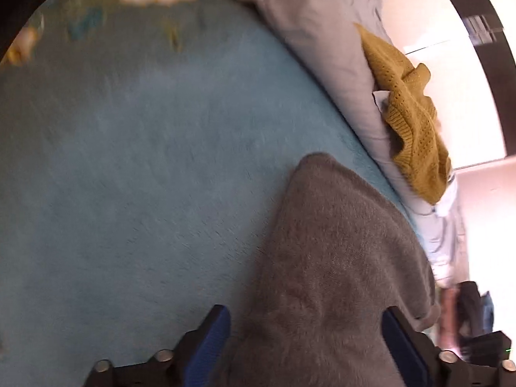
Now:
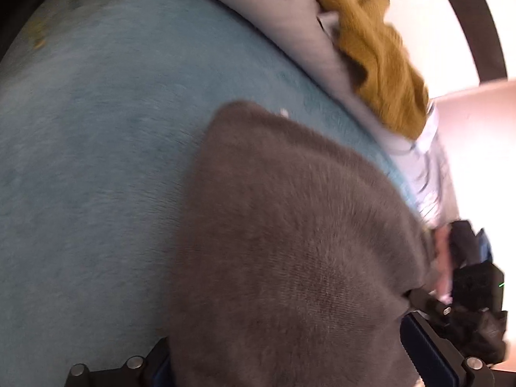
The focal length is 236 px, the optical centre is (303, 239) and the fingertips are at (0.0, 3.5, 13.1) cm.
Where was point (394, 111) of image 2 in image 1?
[420, 178]
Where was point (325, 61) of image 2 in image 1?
[373, 131]
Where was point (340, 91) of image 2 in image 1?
[381, 157]
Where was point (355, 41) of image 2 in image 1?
[397, 116]
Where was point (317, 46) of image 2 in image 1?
[369, 117]
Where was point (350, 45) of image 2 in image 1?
[393, 119]
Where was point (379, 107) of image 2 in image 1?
[409, 173]
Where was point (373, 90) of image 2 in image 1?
[406, 158]
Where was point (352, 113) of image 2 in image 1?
[388, 176]
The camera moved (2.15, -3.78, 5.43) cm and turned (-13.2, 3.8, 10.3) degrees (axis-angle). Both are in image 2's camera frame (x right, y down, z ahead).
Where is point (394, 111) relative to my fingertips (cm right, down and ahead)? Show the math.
In image 1: (420, 178)
Lens distortion: too large to triangulate
Depth ≈ 24.7 cm
Right of the camera ≈ 11.3 cm
Down from the camera ≈ -16.0 cm
Offset = (right, down, depth) − fingertips = (11.3, -16.0, 24.7) − (0.0, 3.5, 13.1) = (11.3, -19.5, 11.6) cm
Between the fingers? no
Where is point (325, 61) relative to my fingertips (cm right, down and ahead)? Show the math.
In image 1: (373, 131)
Lens distortion: too large to triangulate
Depth ≈ 18.9 cm
Right of the camera ≈ 2.2 cm
Down from the camera ≈ -18.1 cm
Offset = (right, down, depth) − fingertips = (2.2, -18.1, 18.9) − (0.0, 3.5, 13.1) = (2.2, -21.6, 5.8) cm
Between the fingers? no
